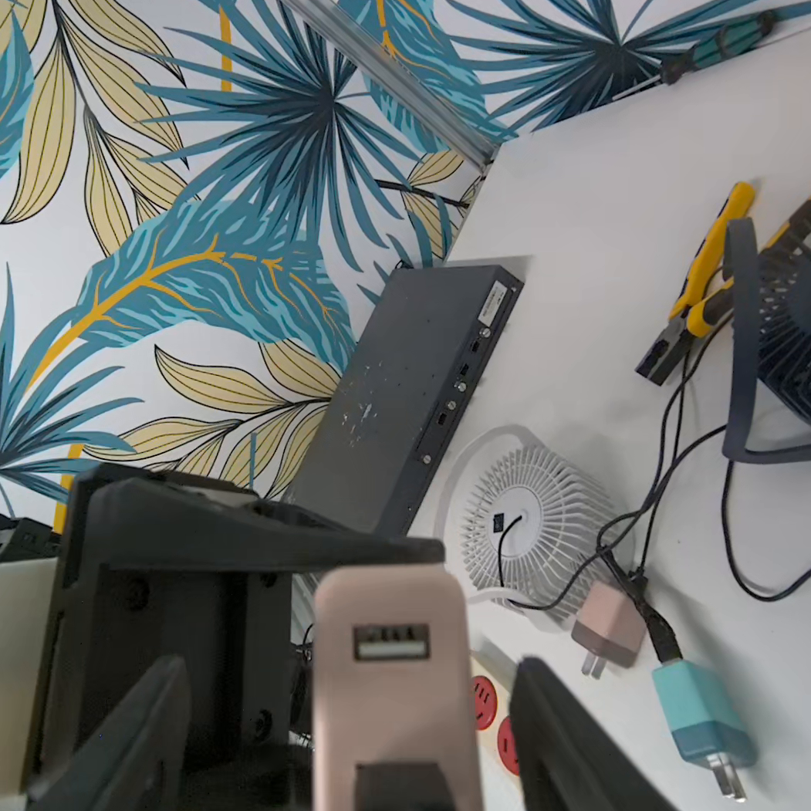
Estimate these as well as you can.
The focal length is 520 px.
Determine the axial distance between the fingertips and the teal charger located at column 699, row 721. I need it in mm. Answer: 123 mm
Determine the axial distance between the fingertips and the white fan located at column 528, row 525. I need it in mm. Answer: 266 mm
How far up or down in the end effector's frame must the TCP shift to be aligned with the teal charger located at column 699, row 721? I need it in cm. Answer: 20.1 cm down
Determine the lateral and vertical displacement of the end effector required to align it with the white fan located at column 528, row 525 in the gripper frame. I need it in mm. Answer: 143 mm right and 191 mm down
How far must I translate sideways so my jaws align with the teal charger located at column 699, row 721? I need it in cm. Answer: 19.8 cm right
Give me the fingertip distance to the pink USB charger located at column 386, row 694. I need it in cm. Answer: 1.7 cm
